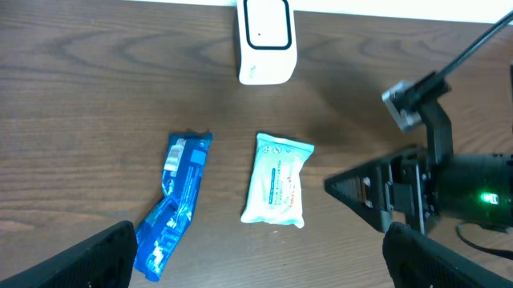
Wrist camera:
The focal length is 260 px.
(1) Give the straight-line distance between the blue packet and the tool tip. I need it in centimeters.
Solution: about 24.8 cm
